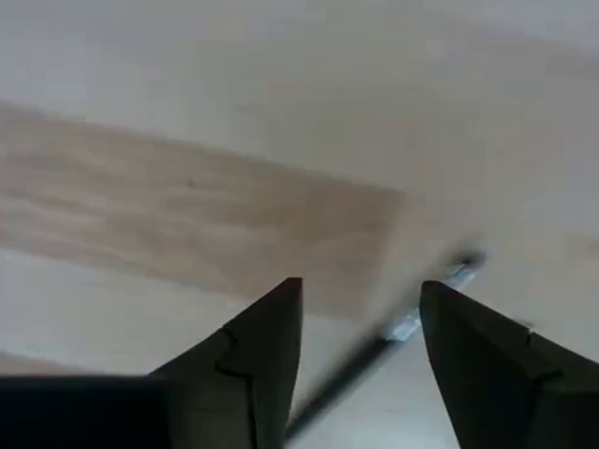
Is the light-tipped brush at (407,326) positioned to the left or right of the gripper in this frame? Right.
At what distance from the camera does the light-tipped brush at (407,326) appear, in centimetres? Roughly is fine. 13 cm.
For alignment with the light-tipped brush at (407,326), how much vertical motion in the tool frame does the gripper need, in centimetres? Roughly is fine. 2 cm down.
